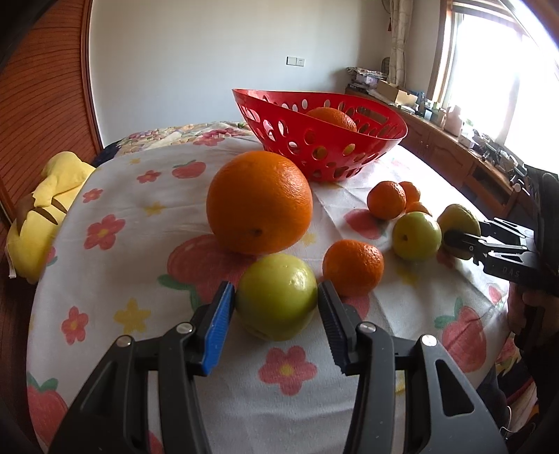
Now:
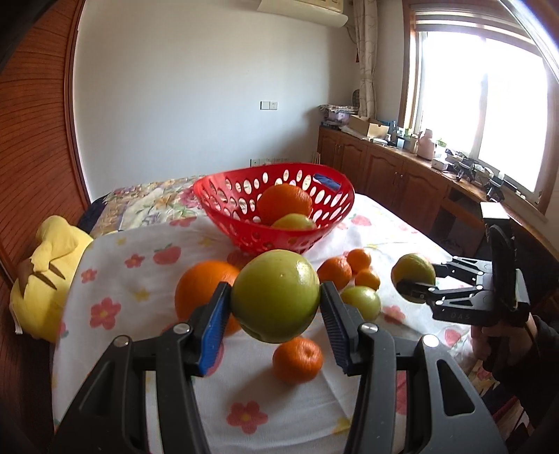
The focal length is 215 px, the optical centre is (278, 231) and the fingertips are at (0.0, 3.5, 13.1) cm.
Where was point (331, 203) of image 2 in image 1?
[377, 134]
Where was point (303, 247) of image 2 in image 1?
[354, 166]
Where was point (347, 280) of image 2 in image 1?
[401, 209]
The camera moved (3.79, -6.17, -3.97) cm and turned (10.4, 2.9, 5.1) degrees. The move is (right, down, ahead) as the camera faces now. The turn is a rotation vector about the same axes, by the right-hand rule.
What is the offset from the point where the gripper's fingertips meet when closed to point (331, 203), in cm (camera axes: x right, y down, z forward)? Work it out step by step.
Match in image 1: (377, 134)
Lens distortion: too large to triangulate
Depth: about 36.4 cm
Right of the camera: about 9.3 cm
Down from the camera: about -4.8 cm
Offset = (right, down, depth) - fingertips = (9.3, -4.8, 36.4) - (0.0, 3.5, 13.1) = (9.3, -8.3, 23.3) cm
Is that point where the fingertips would close? no
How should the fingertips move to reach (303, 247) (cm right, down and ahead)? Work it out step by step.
Match in image 1: (354, 166)
Lens distortion: too large to triangulate
Depth: about 28.9 cm
Right of the camera = (x - centre x) * depth / focal length = (303 - 278) * 28.9 / 215 = 3.4 cm
Down from the camera = (y - centre y) * depth / focal length = (247 - 231) * 28.9 / 215 = 2.2 cm
Offset = (right, down, depth) - fingertips = (3.4, 2.2, 28.9) - (0.0, 3.5, 13.1) = (3.4, -1.3, 15.8) cm
Is that point where the fingertips would close? no
